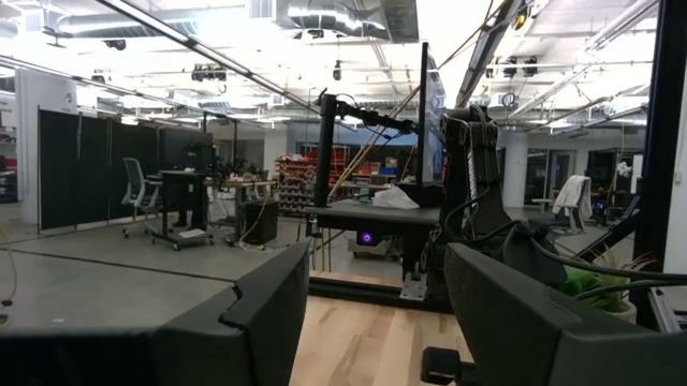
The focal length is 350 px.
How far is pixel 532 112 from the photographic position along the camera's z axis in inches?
182.44

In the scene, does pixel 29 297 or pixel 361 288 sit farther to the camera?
pixel 29 297

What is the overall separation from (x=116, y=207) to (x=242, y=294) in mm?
5046

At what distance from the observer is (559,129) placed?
178.96 inches

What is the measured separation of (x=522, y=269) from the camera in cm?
34.7

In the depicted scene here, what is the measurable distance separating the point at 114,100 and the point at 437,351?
19.132 ft

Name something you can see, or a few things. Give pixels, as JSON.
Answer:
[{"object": "office chair", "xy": [136, 193]}]

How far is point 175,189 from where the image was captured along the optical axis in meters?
4.044

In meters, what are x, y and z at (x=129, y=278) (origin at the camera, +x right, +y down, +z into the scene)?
(-1.784, 0.674, 2.831)

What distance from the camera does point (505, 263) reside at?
1.155ft

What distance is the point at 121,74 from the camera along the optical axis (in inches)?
189.02

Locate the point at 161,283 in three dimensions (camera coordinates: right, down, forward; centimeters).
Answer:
(-148.0, 69.9, 276.2)

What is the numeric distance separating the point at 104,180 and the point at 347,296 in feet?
14.695

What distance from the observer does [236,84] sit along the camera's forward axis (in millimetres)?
4995

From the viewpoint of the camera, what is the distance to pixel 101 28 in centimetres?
381.9

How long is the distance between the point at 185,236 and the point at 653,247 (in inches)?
154.62

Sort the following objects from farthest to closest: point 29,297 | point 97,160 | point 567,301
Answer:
point 97,160, point 29,297, point 567,301
